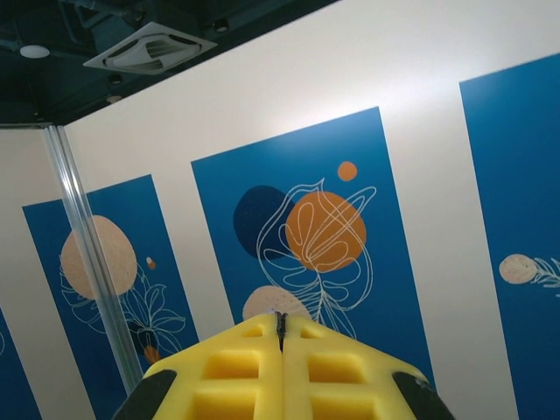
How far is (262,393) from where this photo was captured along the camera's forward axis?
0.057 m

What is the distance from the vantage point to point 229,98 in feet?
2.273

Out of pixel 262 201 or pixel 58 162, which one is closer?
pixel 262 201

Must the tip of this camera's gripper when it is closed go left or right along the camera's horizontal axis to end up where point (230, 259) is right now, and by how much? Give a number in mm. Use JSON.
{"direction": "left", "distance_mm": 109}

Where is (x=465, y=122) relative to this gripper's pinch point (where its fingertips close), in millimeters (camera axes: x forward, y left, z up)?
(439, -291, 171)

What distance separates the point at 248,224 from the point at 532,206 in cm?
50.5

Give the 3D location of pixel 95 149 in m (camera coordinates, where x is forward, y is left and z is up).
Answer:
(0.876, 0.468, 0.156)

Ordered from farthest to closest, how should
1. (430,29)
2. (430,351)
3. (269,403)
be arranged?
(430,351), (430,29), (269,403)

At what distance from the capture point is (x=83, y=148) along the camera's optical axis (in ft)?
2.928

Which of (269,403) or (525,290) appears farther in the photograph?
(525,290)

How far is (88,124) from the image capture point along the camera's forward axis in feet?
2.845

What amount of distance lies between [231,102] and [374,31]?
0.295 metres

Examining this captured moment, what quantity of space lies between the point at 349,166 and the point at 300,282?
0.855 ft

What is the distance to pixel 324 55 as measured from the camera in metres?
0.600

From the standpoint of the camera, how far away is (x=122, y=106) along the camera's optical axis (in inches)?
31.91

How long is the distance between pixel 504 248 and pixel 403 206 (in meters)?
0.169

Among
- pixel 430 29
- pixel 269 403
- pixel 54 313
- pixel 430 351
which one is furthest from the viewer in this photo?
pixel 54 313

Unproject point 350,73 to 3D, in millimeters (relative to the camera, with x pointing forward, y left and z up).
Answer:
(588, -124, 234)

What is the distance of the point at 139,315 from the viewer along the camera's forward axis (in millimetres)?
950

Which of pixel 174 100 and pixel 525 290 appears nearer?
pixel 525 290

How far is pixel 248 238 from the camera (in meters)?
0.746

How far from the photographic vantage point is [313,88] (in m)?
0.620

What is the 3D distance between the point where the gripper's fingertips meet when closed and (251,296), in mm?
704

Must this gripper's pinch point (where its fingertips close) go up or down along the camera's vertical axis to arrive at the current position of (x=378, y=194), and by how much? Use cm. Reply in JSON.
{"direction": "up", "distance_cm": 6.1}

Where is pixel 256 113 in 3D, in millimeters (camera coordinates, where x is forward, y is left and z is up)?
(675, 42, 190)

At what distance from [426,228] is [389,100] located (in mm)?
228

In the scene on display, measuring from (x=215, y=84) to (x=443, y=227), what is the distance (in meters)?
0.510
